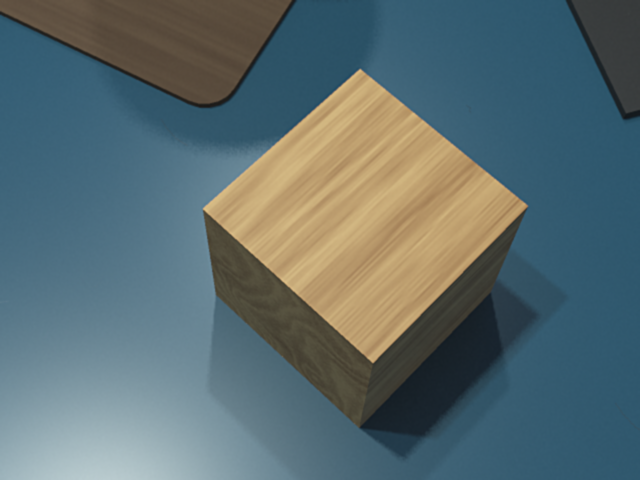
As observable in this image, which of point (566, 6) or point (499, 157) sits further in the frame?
point (566, 6)

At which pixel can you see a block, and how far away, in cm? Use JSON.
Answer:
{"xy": [359, 244], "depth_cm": 27.6}

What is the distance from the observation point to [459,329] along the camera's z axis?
1.075ft

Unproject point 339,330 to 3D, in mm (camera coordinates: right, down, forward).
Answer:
(5, 21, 267)

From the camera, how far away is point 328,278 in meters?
0.272

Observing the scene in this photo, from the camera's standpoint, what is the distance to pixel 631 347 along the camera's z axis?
1.072 feet

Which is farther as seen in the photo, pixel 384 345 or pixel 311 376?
pixel 311 376

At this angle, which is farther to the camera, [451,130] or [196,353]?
[451,130]

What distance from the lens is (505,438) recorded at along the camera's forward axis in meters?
0.315

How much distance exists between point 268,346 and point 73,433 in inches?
2.30

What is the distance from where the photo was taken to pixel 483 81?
1.190 feet

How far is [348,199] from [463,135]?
8.5 centimetres

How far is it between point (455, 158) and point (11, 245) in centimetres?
13.5

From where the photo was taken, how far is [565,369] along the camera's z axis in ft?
1.062

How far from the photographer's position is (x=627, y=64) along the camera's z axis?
36.2 centimetres

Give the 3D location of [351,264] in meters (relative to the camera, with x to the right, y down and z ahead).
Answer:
(0.008, 0.006, 0.274)

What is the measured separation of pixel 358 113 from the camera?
0.291 metres

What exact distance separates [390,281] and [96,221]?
0.352 feet
